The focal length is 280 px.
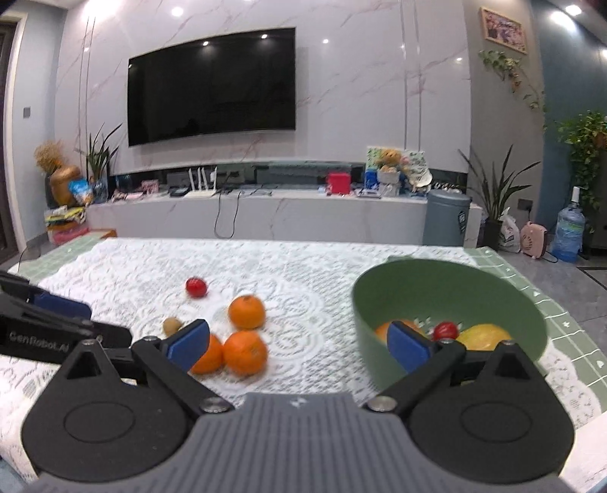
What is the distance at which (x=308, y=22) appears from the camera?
4.536ft

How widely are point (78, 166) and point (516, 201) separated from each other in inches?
145.45

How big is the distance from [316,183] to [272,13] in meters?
1.261

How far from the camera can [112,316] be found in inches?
13.21

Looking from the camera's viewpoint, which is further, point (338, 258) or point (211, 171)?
point (211, 171)

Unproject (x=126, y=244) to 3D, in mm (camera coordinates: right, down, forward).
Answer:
(-429, -27, 614)

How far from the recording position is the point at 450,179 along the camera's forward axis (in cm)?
172.3

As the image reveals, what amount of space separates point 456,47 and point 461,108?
46.6cm

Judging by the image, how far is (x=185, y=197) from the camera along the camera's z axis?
1667 millimetres

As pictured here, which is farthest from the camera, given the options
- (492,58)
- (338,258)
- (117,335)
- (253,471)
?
(492,58)

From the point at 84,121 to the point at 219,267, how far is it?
7.804ft

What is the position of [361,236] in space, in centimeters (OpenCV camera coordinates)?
(36.7, -11.1, 165.1)

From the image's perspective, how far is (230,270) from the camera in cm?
48.3

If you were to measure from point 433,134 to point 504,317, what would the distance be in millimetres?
1753

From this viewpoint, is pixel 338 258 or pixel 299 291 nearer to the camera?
pixel 299 291

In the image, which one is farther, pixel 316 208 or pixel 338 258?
pixel 316 208

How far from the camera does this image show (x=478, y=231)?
1.585 m

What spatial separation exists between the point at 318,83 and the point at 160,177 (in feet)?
4.291

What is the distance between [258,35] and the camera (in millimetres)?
1365

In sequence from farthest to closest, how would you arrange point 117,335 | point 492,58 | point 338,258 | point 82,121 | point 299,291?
1. point 82,121
2. point 492,58
3. point 338,258
4. point 299,291
5. point 117,335

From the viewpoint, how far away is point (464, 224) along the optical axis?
1327 mm

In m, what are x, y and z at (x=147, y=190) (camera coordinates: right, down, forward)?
(-1.143, -0.484, 1.889)

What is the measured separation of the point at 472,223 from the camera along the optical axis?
1552 millimetres
